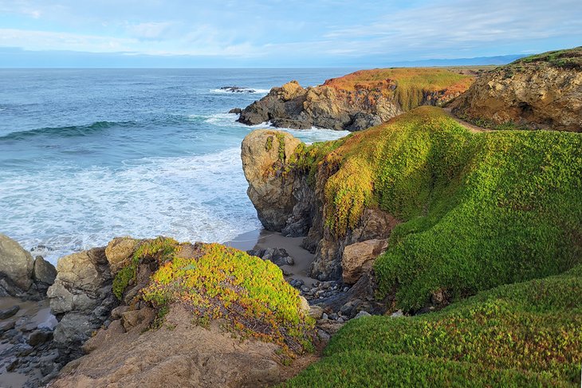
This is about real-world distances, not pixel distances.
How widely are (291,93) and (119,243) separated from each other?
5948 centimetres

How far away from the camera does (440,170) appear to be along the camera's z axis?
695 inches

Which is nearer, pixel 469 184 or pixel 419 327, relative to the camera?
pixel 419 327

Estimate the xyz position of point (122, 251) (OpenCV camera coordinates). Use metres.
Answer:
(-6.56, 2.23, 15.09)

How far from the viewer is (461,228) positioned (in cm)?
1355

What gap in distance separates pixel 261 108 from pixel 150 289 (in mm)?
59852

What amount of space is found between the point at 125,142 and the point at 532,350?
5238 centimetres

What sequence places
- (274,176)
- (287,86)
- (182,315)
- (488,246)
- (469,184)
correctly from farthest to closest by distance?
1. (287,86)
2. (274,176)
3. (469,184)
4. (488,246)
5. (182,315)

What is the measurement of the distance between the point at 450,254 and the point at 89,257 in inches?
549

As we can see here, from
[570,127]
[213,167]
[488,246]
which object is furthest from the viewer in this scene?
[213,167]

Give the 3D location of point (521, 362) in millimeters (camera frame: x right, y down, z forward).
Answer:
(3958, 2899, 6652)

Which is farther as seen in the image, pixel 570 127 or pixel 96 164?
pixel 96 164

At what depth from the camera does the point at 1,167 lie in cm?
3734

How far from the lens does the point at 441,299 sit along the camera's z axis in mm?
11969

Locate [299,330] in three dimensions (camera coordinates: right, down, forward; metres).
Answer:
(0.22, 3.62, 10.30)

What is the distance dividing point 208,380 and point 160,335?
2073 mm

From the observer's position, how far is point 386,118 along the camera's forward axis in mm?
64625

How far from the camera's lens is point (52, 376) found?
12.8m

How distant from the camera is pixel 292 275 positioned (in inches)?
757

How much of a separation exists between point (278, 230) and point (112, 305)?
12.2 meters

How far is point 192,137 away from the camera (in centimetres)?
5544

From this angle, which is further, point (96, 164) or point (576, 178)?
point (96, 164)

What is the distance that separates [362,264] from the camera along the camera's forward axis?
51.0 ft
